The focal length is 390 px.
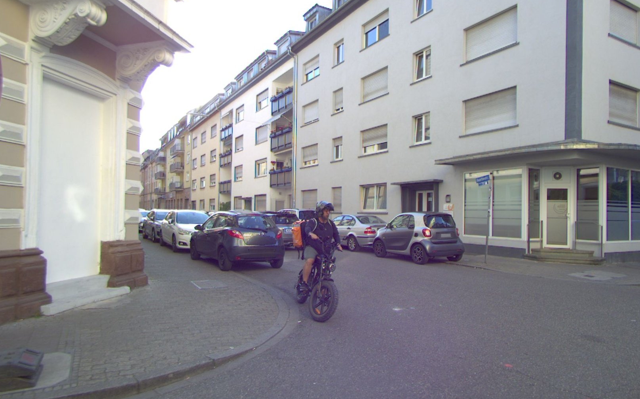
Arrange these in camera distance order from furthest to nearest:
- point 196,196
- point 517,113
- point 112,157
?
point 196,196, point 517,113, point 112,157

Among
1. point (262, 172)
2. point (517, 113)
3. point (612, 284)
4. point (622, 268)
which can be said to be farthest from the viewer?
point (262, 172)

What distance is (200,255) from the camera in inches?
452

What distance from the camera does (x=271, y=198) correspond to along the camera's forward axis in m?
30.7

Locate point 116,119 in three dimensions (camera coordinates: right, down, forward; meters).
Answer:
(-3.63, -1.38, 6.78)

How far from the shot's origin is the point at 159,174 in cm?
7319

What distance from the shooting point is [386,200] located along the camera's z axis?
18833 mm

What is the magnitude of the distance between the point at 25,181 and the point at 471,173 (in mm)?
13928

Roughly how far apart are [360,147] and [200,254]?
1164 centimetres

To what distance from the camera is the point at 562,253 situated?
12.6 meters

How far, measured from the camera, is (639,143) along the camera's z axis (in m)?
14.2

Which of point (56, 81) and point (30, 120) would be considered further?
point (56, 81)

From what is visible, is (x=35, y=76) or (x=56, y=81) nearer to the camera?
(x=35, y=76)

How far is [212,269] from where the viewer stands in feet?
30.0

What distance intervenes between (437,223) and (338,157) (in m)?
11.2

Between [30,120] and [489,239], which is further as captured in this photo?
[489,239]

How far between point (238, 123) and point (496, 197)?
89.9ft

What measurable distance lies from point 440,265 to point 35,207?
30.2 ft

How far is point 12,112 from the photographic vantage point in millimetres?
4973

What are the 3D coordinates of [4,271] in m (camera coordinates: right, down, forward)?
(-4.03, 0.89, 4.77)

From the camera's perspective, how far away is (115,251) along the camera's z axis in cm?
663

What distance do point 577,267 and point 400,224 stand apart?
4.84 m

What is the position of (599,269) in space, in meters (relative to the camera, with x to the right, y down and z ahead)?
(7.49, 1.82, 10.86)
